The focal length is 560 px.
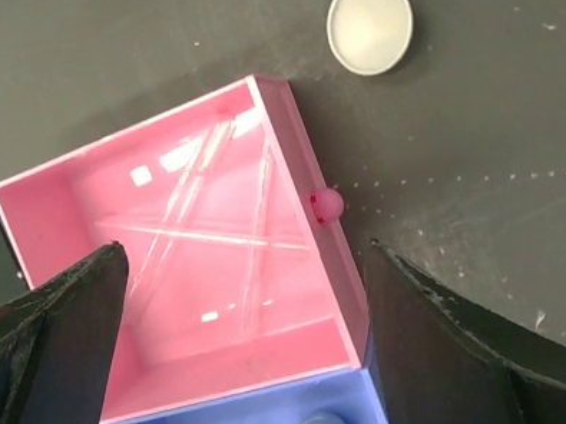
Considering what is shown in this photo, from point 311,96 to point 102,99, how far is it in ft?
0.46

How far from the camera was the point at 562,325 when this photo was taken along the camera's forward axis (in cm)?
32.4

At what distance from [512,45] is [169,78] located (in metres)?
0.20

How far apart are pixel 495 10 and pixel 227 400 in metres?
0.25

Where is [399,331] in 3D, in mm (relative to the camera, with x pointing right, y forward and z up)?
(24, 117, -24)

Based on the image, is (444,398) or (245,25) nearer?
(444,398)

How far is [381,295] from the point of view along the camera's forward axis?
0.429 feet

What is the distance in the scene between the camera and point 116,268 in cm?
13.4

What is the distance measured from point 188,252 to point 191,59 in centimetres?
12.3

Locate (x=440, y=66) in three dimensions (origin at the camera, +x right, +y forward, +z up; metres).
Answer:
(0.087, 0.311, 0.081)

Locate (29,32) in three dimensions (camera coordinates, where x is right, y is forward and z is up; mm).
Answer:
(-171, 363, 121)

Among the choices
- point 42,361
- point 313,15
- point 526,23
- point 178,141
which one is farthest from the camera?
point 178,141

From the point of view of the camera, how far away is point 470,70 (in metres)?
0.31

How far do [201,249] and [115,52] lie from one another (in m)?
0.14

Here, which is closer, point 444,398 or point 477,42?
point 444,398

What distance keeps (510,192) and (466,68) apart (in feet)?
0.24

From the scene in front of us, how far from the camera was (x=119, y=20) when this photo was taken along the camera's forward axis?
13.68 inches

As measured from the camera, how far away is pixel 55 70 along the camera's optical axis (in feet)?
1.20

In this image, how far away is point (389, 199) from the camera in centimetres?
33.2

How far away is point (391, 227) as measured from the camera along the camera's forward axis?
1.097ft

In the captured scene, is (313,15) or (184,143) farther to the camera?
(184,143)

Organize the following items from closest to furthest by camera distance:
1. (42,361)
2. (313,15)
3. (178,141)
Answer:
1. (42,361)
2. (313,15)
3. (178,141)

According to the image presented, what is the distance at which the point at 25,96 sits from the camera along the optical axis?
373 mm
